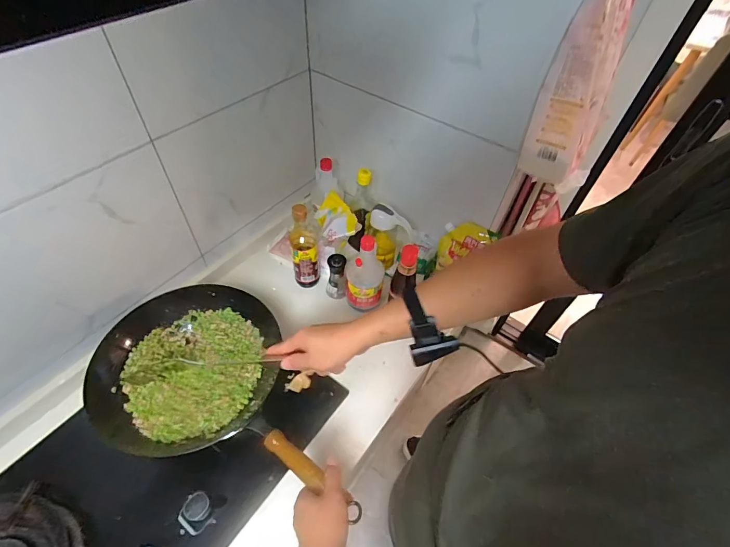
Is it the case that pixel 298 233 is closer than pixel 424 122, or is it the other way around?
pixel 424 122

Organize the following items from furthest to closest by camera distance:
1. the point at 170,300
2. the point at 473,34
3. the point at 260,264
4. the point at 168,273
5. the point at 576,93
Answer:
the point at 260,264 > the point at 168,273 > the point at 170,300 > the point at 473,34 > the point at 576,93

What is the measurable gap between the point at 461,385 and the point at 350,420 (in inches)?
44.00

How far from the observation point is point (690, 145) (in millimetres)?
948

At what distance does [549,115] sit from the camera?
59.3 centimetres

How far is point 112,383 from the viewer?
2.196ft

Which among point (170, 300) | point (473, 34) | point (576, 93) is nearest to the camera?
point (576, 93)

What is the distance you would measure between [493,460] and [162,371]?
2.032ft

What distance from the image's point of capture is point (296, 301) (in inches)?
39.65

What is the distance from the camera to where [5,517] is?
2.014ft

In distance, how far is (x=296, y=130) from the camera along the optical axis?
96.3 cm

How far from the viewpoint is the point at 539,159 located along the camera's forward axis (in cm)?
64.9

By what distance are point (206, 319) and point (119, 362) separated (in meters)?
0.170

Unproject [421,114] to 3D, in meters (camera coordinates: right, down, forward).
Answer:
(0.118, -0.330, 0.768)

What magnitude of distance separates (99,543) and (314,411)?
0.403 meters

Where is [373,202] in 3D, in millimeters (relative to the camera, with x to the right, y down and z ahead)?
(22, -196, 1016)

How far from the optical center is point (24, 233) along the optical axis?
606 mm

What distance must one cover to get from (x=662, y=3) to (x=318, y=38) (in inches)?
26.47

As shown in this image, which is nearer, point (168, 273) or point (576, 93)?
point (576, 93)

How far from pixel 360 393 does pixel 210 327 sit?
0.344 meters

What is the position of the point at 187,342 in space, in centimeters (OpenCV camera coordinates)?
(-36.9, 14.3, 77.0)

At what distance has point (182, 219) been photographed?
2.695 ft

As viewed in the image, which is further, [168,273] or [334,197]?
[334,197]
